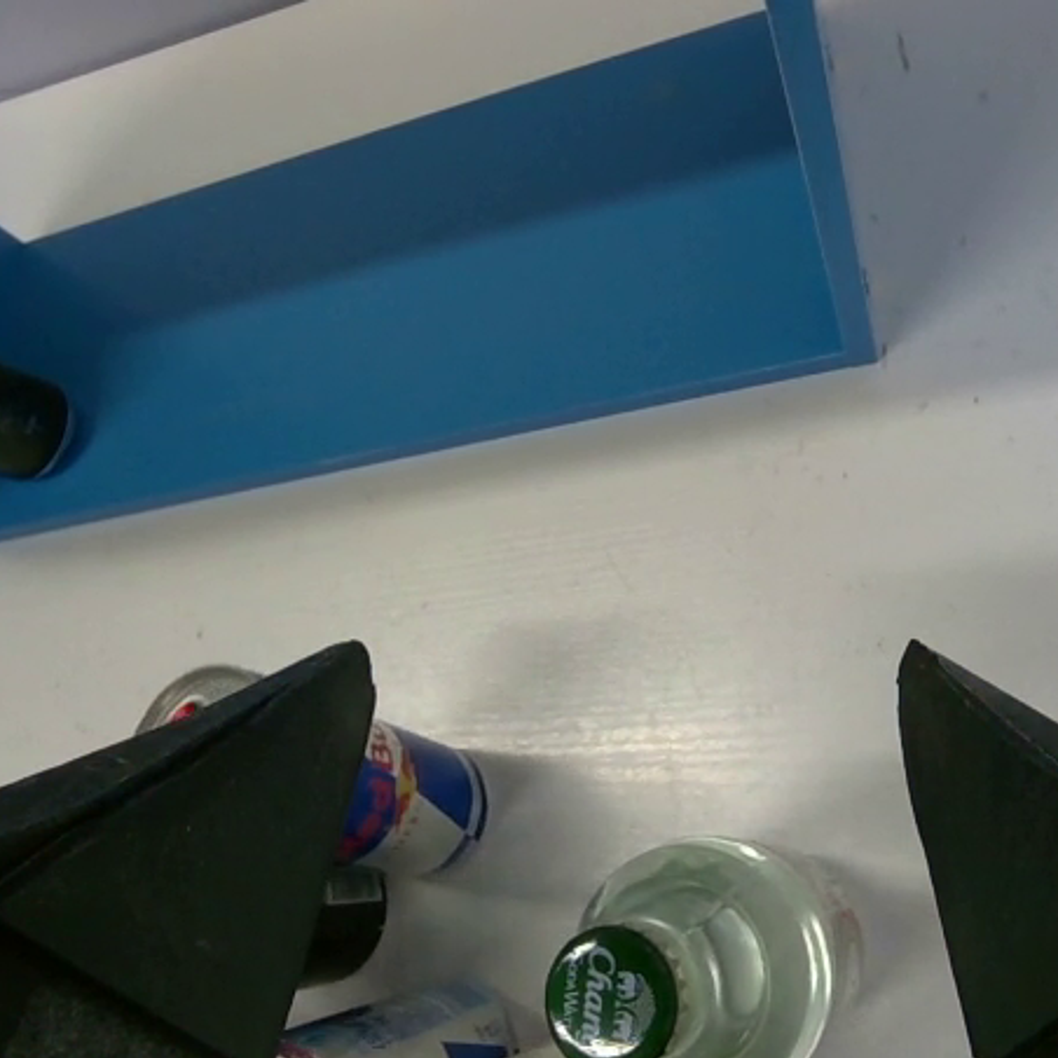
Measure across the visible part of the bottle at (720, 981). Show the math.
Real span ≈ 6.2 cm
Edge pixels: (596, 899), (816, 1045)
Span in pixels = √((816 − 596)² + (1045 − 899)²) = 264 px
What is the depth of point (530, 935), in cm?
35.1
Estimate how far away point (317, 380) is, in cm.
46.1
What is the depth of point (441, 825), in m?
0.339
